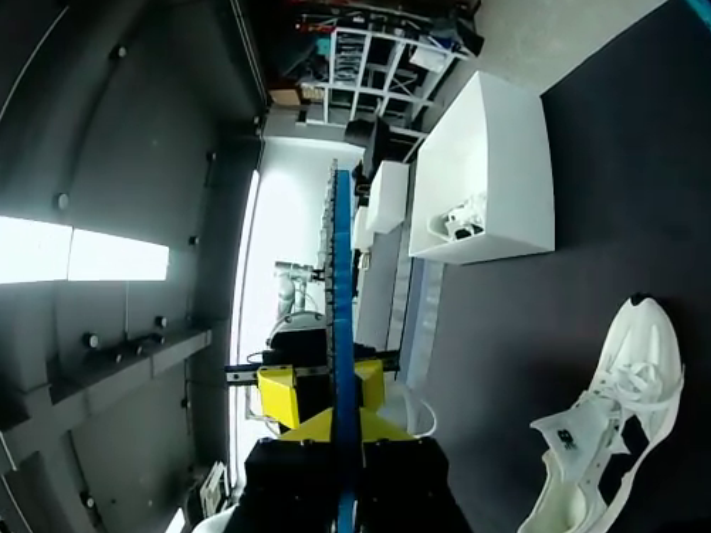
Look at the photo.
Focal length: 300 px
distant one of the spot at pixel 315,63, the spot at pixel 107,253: The spot at pixel 315,63.
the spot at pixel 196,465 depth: 409 cm.
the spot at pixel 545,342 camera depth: 39 cm.
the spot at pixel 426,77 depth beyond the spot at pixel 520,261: 289 cm.
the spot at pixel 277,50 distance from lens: 259 cm.
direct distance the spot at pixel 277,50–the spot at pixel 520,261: 340 cm.
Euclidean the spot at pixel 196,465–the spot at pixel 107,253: 490 cm.
